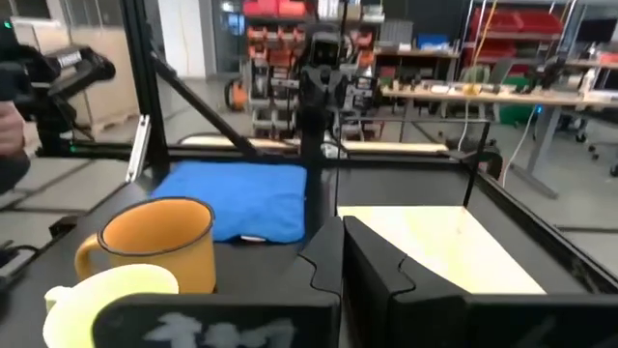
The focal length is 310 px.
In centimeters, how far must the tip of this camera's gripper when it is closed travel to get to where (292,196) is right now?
46.1

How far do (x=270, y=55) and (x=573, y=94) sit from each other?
2356 millimetres

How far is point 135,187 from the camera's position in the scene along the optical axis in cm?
58.3

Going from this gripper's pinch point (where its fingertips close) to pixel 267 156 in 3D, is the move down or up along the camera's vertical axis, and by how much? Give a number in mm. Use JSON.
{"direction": "up", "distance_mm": 63}

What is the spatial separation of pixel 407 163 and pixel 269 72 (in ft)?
5.939

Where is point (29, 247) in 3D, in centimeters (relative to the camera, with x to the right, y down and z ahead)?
(-36.8, 9.5, 40.5)

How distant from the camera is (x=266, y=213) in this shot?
1.686 feet

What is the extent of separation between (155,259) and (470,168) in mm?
673

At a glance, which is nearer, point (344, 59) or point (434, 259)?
point (434, 259)

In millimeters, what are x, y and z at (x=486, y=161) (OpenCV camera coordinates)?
(417, -32, 734)

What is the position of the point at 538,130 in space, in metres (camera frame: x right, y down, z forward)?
(2.068, -0.413, 2.801)

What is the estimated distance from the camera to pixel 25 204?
2140mm

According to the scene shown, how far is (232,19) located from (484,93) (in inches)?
145.12

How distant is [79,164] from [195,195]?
2.908m

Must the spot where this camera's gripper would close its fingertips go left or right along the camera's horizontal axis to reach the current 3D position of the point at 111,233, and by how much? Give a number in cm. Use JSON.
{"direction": "left", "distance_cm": 20.9}

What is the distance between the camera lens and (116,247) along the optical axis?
0.308 metres

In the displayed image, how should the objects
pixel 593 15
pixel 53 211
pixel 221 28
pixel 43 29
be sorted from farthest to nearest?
1. pixel 221 28
2. pixel 593 15
3. pixel 43 29
4. pixel 53 211

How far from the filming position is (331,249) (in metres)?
0.078

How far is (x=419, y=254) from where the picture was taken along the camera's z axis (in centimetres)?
36.7

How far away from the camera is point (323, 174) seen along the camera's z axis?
668mm

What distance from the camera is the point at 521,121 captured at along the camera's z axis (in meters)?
3.828

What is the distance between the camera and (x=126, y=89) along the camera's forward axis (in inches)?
150.15

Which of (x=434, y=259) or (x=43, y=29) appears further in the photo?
(x=43, y=29)

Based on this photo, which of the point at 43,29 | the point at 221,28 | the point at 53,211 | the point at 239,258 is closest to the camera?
the point at 239,258

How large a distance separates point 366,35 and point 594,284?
2091 millimetres

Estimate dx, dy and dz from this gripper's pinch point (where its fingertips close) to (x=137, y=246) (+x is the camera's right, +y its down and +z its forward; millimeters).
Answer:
(-201, 59, 233)

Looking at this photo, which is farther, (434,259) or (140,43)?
(140,43)
